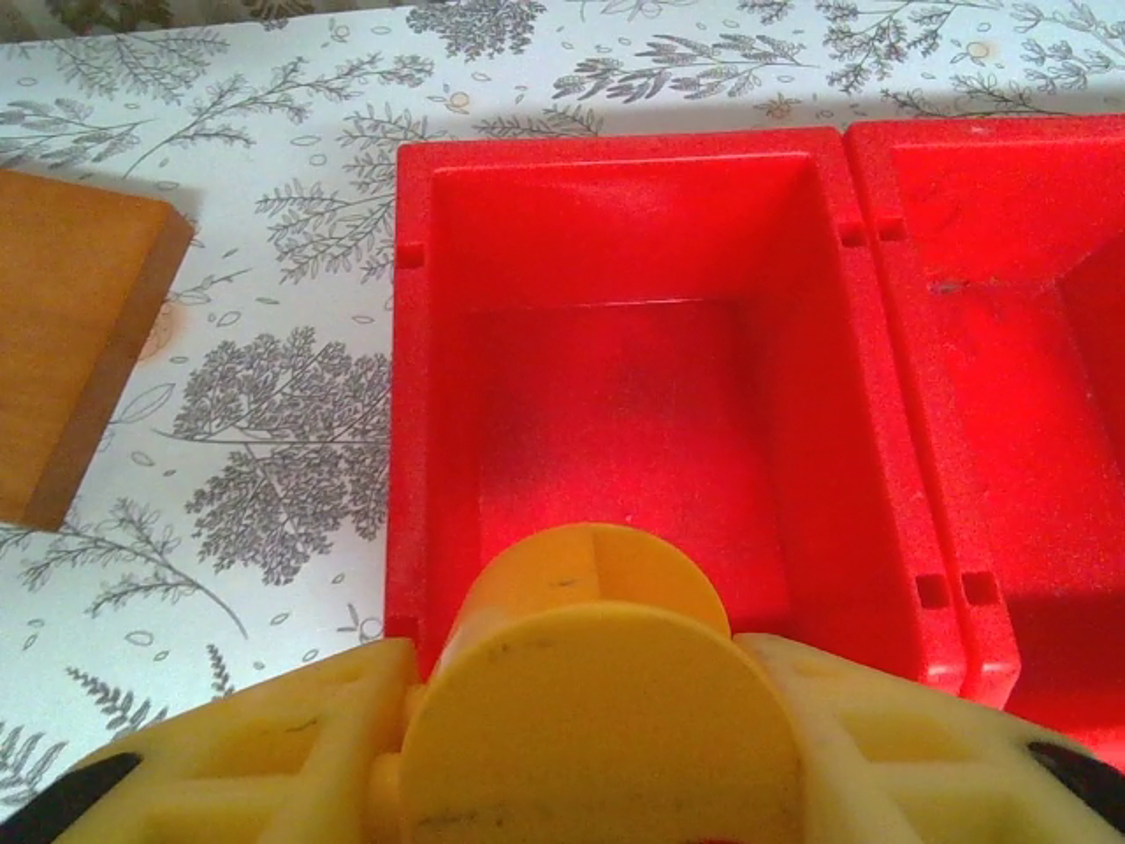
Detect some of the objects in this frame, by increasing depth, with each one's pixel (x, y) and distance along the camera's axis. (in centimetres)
1. red plastic bin: [1002, 243]; 22.9 cm
2. brown wooden block: [87, 273]; 23.5 cm
3. red plastic bin: [682, 340]; 24.3 cm

